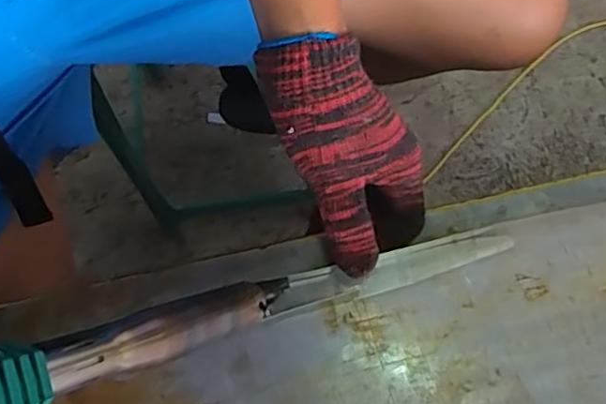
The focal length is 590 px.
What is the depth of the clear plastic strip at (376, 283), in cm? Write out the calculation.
Endpoints: (267, 302), (514, 240)
Physical size ≈ 15.6 cm
Apparent size = √((514 − 267)² + (302 − 240)²) = 255 px
Depth = focal length × physical size ÷ apparent size = 590 × 15.6 ÷ 255 = 36.1 cm
